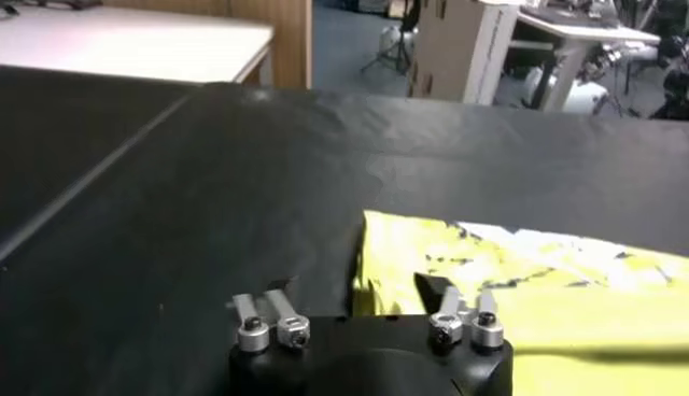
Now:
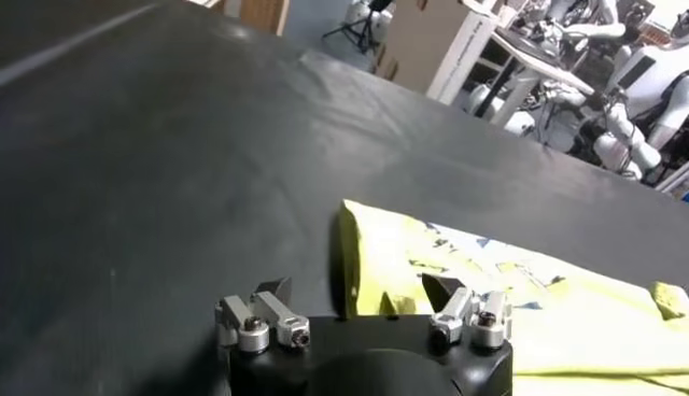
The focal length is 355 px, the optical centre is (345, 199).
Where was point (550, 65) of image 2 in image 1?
[598, 27]
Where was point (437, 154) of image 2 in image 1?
[459, 154]
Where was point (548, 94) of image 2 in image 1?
[611, 57]
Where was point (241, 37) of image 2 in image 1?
[262, 98]
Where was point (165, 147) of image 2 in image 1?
[202, 207]
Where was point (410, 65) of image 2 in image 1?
[443, 73]
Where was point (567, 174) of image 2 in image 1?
[622, 138]
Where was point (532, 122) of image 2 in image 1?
[603, 91]
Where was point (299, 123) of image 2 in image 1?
[317, 159]
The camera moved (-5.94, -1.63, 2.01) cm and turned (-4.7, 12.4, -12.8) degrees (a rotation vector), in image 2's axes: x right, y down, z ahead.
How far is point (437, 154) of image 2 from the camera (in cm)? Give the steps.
Match in image 1: (459, 154)
Lens distortion: small
Without the rotation = (459, 154) rotated by (4.7, -12.4, 12.8) degrees = (390, 144)
Shift in x = 390 - 437 = -47 px
Pixels from centre = 390 - 345 = 45 px
Depth = (focal length * move right - pixels from centre * move ahead) / shift = (355 * (-5.94) - 45 * 2.01) / (-47) = (-2108.7 - 90.45) / (-47) = -2199.15 / (-47) = 46.8 cm
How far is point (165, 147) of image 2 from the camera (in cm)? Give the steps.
Match in image 1: (202, 207)
Lens distortion: small
Without the rotation = (202, 207) rotated by (4.7, -12.4, 12.8) degrees = (108, 132)
Shift in x = 108 - 165 = -57 px
Pixels from centre = 108 - 345 = -237 px
Depth = (focal length * move right - pixels from centre * move ahead) / shift = (355 * (-5.94) - (-237) * 2.01) / (-57) = (-2108.7 - (-476.37)) / (-57) = -1632.33 / (-57) = 28.6 cm
